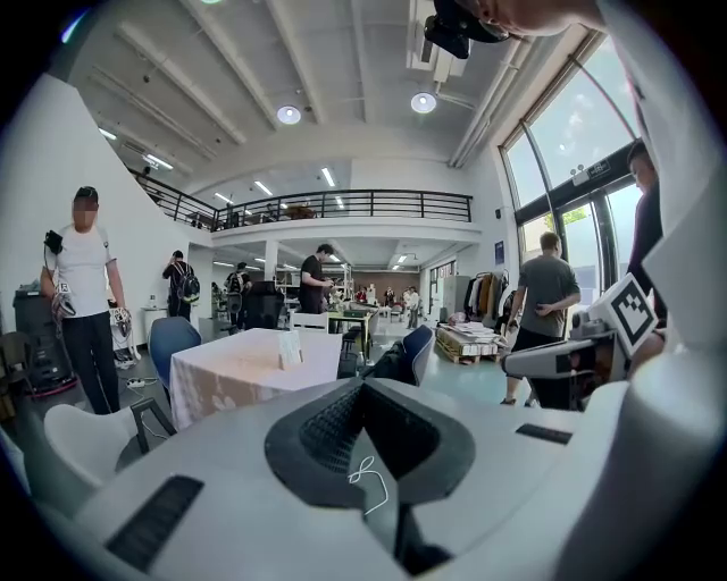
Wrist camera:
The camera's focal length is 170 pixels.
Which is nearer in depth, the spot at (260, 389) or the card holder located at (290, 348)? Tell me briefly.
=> The spot at (260, 389) is in front.
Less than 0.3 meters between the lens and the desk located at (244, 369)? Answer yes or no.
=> no
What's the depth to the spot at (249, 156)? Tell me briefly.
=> The depth is 4.14 meters.
